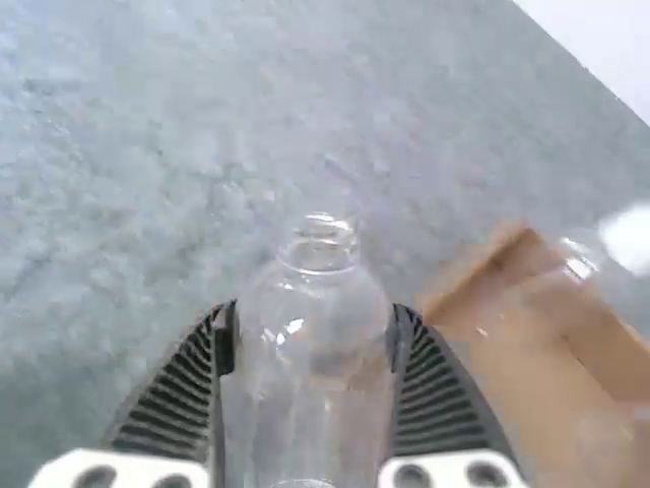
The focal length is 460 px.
pixel column 559, row 415 distance from lens	271mm
the cardboard box at pixel column 554, row 341 distance from lens	292mm
pixel column 87, row 332 distance from lens	245mm
pixel column 406, row 371 distance from lens	107mm
pixel column 541, row 56 distance from lens	399mm
pixel column 490, row 119 distance from lens	354mm
